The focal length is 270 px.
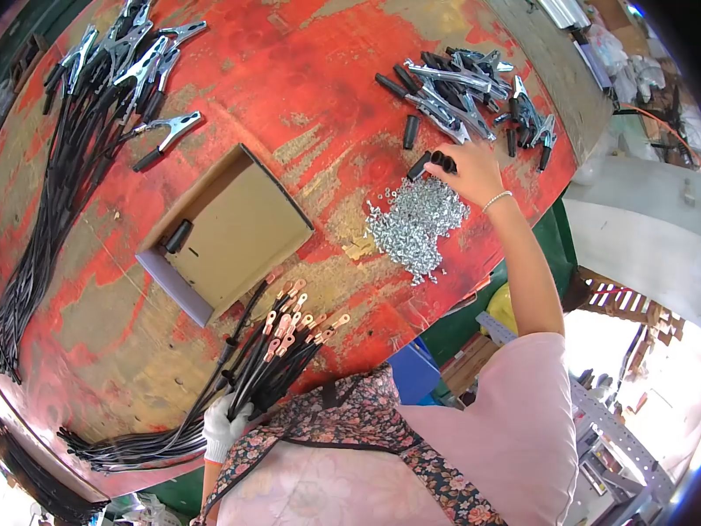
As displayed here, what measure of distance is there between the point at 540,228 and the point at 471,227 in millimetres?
1291

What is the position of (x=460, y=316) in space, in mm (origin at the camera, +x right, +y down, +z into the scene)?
(647, 302, 1454)

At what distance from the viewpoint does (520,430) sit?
17.6cm

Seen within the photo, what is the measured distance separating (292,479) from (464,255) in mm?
483

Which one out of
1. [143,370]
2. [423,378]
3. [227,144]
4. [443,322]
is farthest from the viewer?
[443,322]

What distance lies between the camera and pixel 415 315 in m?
0.518

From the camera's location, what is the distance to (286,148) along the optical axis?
0.392m

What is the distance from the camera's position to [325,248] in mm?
447

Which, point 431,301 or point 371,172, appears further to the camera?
point 431,301

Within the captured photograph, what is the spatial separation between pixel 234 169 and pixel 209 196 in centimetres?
6.1

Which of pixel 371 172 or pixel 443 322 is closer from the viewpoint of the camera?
pixel 371 172

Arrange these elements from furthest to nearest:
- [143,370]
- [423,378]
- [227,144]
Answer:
[423,378] > [143,370] > [227,144]

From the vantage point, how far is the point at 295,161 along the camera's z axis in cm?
40.1

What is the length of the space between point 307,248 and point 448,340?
1.305 metres

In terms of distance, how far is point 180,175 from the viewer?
35.8cm

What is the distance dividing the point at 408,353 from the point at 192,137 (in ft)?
2.595

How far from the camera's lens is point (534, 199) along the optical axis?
20.63 inches

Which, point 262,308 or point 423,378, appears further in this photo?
point 423,378

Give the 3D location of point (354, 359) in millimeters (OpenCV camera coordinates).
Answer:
(10, 191, 515)

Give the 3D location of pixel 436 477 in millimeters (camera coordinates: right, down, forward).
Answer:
(77, 171, 158)

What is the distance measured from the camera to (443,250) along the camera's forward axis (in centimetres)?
49.7

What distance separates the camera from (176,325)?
1.386 ft

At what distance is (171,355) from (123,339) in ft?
0.399
